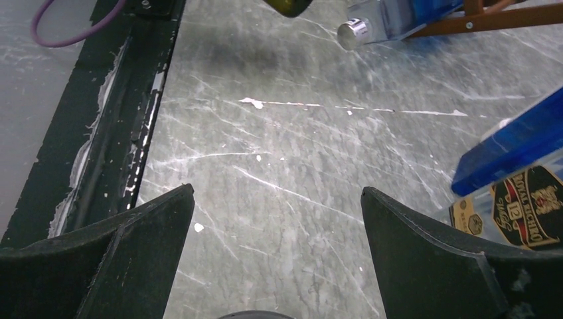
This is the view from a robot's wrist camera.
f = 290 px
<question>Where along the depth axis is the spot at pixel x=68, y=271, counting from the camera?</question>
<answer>6.7 centimetres</answer>
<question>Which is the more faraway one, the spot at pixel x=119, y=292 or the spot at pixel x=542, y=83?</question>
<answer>the spot at pixel x=542, y=83</answer>
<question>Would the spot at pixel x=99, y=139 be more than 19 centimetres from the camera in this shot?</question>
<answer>yep</answer>
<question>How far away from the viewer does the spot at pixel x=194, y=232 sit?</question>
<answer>31.1 centimetres</answer>
